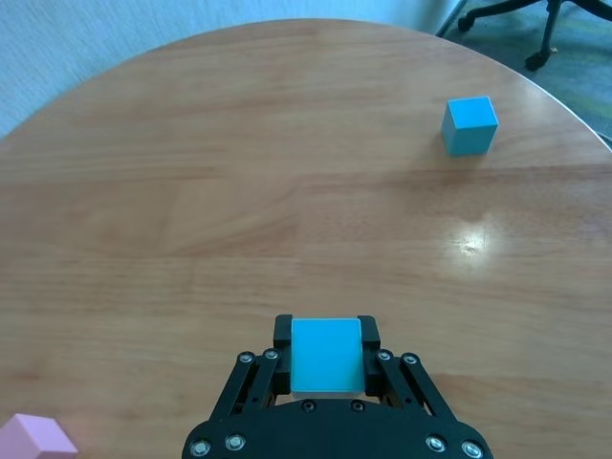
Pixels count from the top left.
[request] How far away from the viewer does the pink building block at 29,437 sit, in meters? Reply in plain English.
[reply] The distance from the camera to the pink building block at 29,437 is 0.198 m.
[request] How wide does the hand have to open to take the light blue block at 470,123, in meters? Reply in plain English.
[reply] In reality, the light blue block at 470,123 is 0.041 m wide.
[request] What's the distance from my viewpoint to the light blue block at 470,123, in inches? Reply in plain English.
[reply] The z-distance from the camera to the light blue block at 470,123 is 10.5 in.
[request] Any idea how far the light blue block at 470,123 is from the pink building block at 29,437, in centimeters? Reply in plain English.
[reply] The light blue block at 470,123 and the pink building block at 29,437 are 33.3 cm apart.
